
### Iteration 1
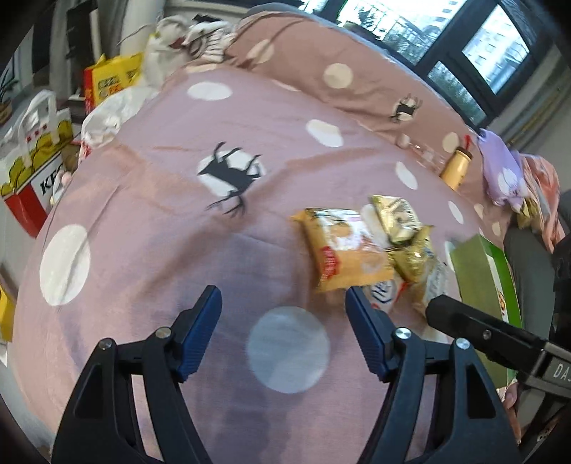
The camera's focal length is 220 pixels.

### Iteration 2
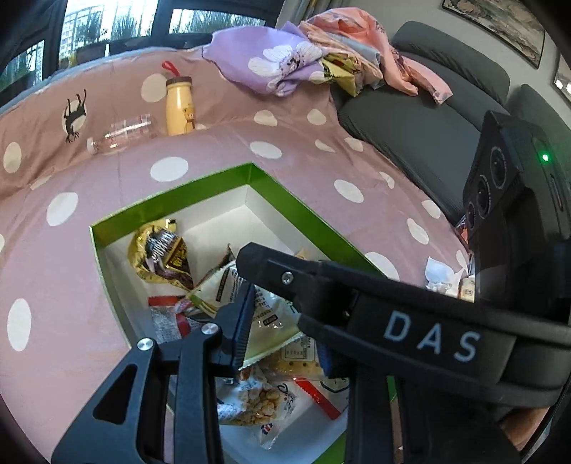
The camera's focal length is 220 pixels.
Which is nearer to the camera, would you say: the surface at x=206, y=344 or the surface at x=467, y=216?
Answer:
the surface at x=206, y=344
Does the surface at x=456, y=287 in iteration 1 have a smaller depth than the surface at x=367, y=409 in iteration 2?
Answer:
nope
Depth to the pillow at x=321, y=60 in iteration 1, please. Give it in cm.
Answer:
39.1 centimeters
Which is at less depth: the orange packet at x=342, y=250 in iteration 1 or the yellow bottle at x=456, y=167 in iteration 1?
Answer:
the orange packet
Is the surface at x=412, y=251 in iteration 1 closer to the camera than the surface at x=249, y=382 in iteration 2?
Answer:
nope
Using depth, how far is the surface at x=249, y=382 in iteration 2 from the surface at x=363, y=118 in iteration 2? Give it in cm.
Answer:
77.4 centimeters
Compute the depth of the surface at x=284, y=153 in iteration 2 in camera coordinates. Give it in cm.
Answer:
44.7 centimeters
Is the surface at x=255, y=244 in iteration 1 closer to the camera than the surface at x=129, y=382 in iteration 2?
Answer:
nope
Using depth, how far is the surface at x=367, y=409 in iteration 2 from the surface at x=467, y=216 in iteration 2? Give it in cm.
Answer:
13.7 centimeters
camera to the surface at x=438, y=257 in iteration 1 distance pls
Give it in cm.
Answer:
30.2 centimeters
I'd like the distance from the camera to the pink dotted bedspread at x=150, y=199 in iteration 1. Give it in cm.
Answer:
15.9 centimeters
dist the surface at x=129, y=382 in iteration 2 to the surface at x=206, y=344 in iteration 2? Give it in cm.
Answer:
3.3 centimeters
